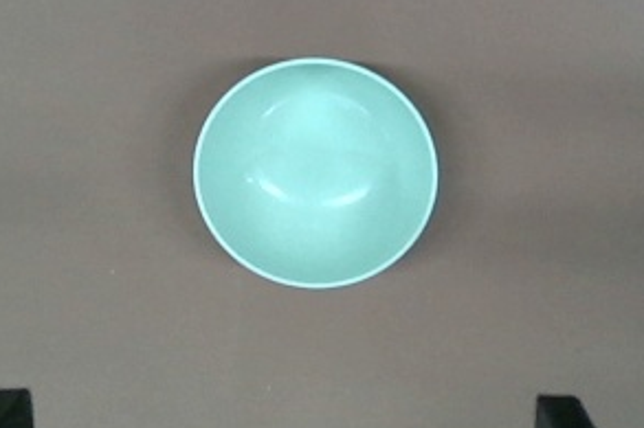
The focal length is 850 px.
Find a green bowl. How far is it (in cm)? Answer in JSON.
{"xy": [315, 172], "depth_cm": 51.1}
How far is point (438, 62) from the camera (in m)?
0.500
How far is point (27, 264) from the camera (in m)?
0.537
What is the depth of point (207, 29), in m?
0.497
